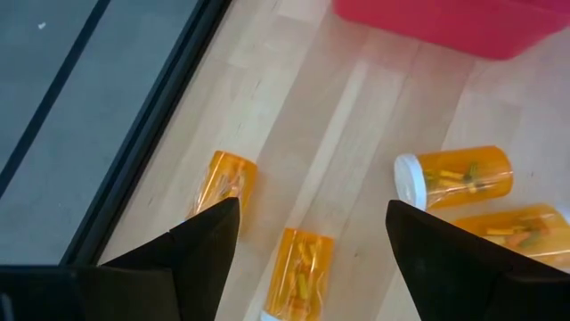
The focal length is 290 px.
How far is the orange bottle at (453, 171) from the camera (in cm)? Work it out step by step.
Real size ≈ 3.9 cm
Opposite edges: (451, 150), (456, 204)
Size in pixels = √((456 − 451)² + (204 − 150)²) = 54 px
Distance = focal length × real size / size in pixels = 290 × 3.9 / 54 = 20.9 cm
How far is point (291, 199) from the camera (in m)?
0.253
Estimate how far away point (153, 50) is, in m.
1.244
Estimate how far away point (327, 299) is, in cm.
23.1
